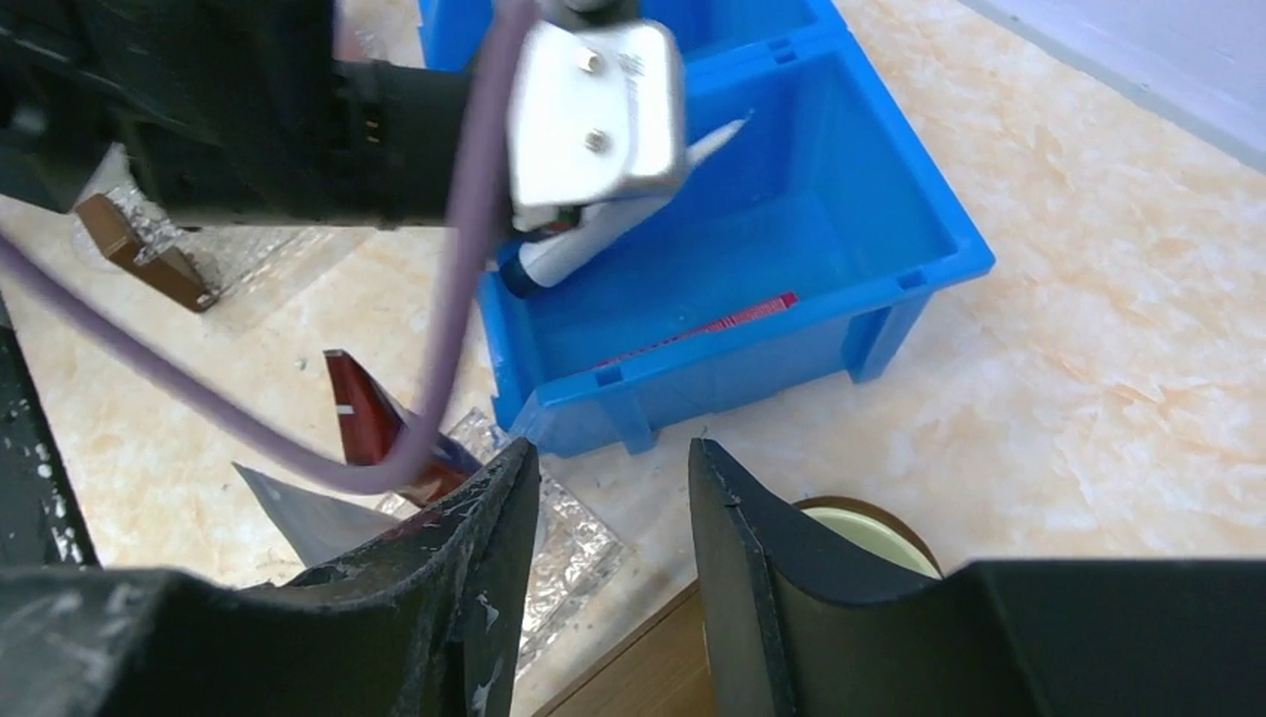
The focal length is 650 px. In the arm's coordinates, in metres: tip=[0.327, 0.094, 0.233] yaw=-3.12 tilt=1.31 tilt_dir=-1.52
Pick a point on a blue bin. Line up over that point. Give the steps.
Blue bin: at (811, 238)
Where the gripper would land: (670, 575)
Offset right in the picture ≈ 0.096 m
Offset up in the picture ≈ 0.205 m
Picture right, in the arm's axes = (cos(yaw), sin(yaw)) = (cos(-3.12), sin(-3.12)) = (-1.000, -0.022)
Picture up, in the arm's axes = (-sin(yaw), cos(yaw)) = (0.022, -1.000)
Move = offset right × picture right + offset up × picture up = 0.096 × (-1.000, -0.022) + 0.205 × (0.022, -1.000) = (-0.091, -0.207) m
Goal = tip + move = (0.327, 0.094) + (-0.091, -0.207) = (0.236, -0.113) m
Length of the move = √((-0.091)² + (-0.207)²) = 0.226 m
Lined up before the move (within 0.02 m)? 0.226 ≥ 0.02, so no
